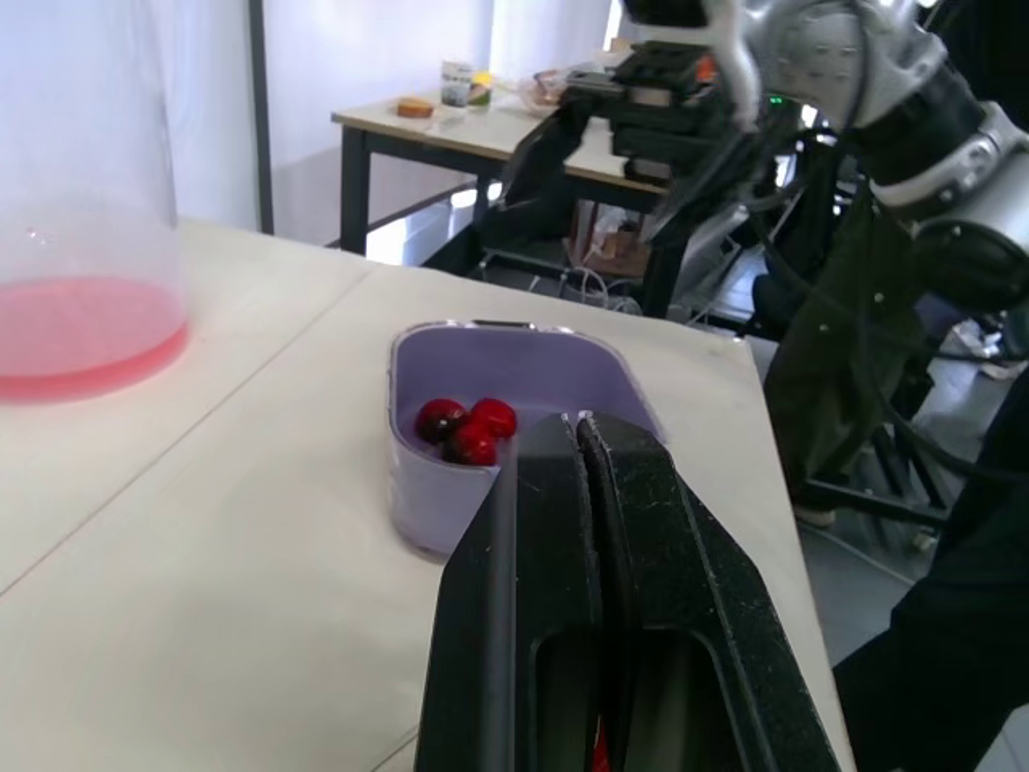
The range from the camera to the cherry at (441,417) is 38.1 cm.
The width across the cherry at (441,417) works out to 3.0 cm.
